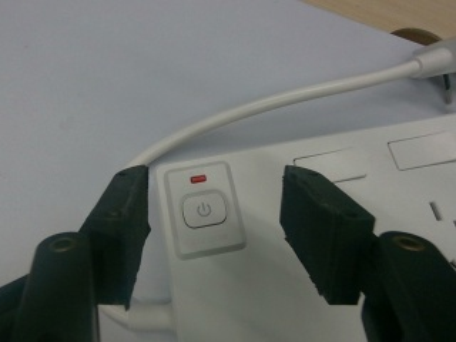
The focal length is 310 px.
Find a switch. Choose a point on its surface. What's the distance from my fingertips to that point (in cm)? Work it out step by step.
Where the fingertips would meet: pixel (212, 188), depth ≈ 11.2 cm
Switch: pixel (204, 207), depth ≈ 13.0 cm
Forward = object depth - fingertip depth = 13.0 - 11.2 = 1.8 cm
Right of the fingertips ≈ -0.2 cm
Down from the fingertips ≈ 0.9 cm
Total distance = sqrt(forward^2 + right^2 + down^2) = sqrt(1.8^2 + (-0.2)^2 + 0.9^2) = 2.0 cm
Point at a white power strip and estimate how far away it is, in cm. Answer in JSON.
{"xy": [409, 167], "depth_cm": 13.4}
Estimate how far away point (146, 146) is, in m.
0.169
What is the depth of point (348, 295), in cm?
7.3
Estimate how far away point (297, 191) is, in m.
0.088
